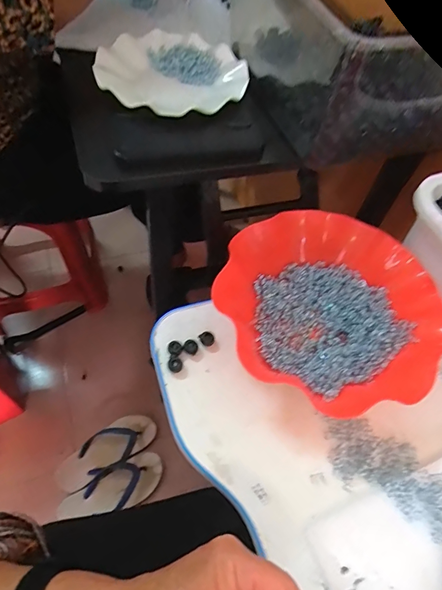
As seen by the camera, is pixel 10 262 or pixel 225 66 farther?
pixel 10 262

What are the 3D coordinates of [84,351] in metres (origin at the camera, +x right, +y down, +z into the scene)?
(-0.383, 0.157, 1.078)

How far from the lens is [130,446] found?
913 millimetres

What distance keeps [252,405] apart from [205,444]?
0.060 metres

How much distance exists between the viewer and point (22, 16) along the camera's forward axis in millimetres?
386

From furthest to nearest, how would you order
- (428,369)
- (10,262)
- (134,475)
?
1. (10,262)
2. (134,475)
3. (428,369)

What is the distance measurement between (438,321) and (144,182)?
1.083ft

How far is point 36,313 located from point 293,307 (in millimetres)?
869

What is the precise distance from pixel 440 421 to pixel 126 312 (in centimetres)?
90.7

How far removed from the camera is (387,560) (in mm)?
310

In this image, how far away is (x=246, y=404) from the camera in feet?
1.252

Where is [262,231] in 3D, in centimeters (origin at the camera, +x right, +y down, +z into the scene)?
(4.6, -7.1, 42.9)

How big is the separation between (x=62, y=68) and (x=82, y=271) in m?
0.619

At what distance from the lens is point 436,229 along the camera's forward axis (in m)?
0.379

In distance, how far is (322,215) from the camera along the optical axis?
45.3cm

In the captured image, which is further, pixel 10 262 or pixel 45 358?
pixel 10 262

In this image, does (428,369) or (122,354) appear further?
(122,354)

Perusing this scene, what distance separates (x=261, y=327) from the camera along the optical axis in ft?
1.357

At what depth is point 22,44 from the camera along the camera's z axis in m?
0.407

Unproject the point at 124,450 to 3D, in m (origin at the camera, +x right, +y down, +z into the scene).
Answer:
(-0.228, 0.369, 0.912)

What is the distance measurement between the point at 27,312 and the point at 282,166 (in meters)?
0.870

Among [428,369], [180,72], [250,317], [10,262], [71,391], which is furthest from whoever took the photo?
[10,262]

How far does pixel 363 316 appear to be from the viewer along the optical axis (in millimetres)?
421
